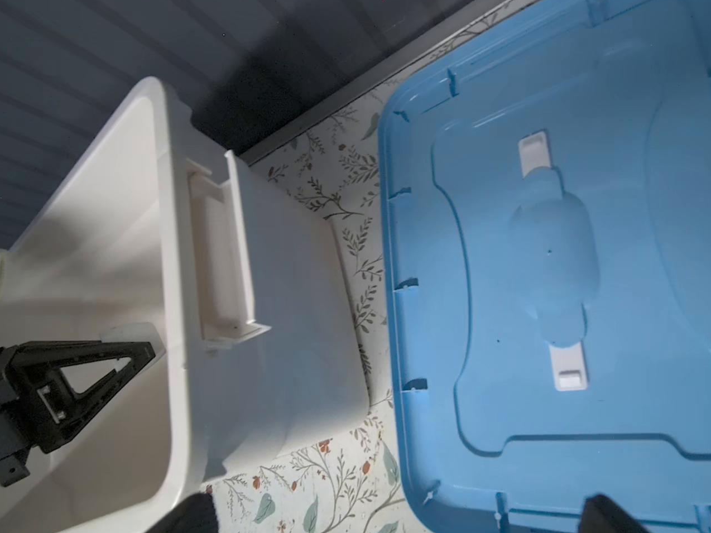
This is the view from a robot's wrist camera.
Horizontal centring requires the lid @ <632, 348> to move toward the left.
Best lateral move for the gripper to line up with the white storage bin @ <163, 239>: left.
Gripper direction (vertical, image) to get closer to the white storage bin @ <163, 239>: up.
